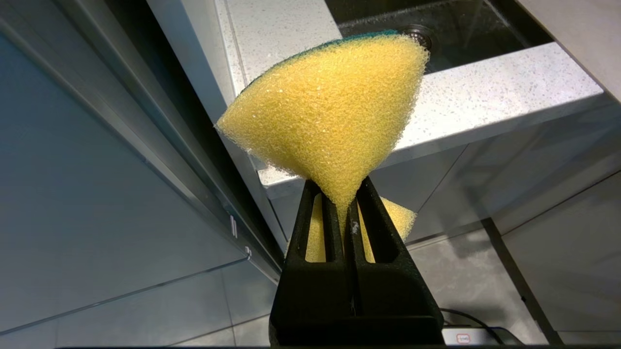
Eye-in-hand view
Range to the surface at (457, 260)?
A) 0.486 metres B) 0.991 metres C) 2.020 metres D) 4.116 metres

B)

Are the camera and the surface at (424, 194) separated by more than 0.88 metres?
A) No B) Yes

A)

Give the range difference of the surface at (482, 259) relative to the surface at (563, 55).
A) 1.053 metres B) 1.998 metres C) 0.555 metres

C)

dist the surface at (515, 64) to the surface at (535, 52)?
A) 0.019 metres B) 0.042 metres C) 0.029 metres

B)

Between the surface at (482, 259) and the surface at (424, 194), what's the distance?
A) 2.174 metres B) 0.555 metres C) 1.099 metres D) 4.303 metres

B)

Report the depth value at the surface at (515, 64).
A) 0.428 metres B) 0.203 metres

A)

